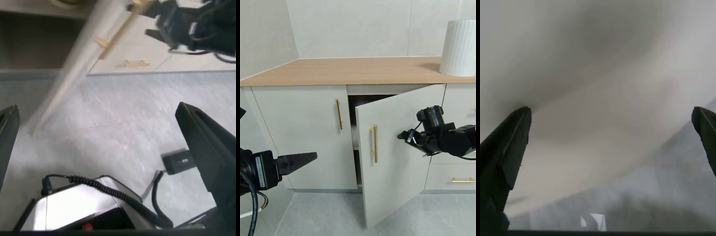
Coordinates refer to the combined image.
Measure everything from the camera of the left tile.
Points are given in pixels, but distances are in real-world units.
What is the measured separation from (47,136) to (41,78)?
0.268 meters

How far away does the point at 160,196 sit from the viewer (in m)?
1.025

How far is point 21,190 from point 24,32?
1.965ft

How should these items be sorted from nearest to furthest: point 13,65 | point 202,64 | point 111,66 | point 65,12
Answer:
point 65,12, point 13,65, point 111,66, point 202,64

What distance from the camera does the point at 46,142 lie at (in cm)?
83.1

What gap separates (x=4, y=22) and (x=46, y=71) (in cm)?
24.1

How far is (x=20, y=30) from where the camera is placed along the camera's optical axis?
2.496ft

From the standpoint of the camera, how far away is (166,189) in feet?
3.469

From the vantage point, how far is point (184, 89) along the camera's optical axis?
4.735 feet

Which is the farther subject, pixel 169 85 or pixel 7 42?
pixel 169 85

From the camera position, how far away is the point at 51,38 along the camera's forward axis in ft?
2.705

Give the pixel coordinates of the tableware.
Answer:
(64, 3)

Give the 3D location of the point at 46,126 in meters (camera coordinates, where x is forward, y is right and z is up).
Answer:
(0.861, -0.306, -0.038)

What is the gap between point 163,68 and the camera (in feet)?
3.982

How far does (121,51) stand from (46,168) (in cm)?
56.0

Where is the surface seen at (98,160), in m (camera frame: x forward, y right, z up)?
(0.924, -0.088, -0.187)

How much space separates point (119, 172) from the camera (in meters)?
0.954

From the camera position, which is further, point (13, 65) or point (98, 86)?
point (98, 86)
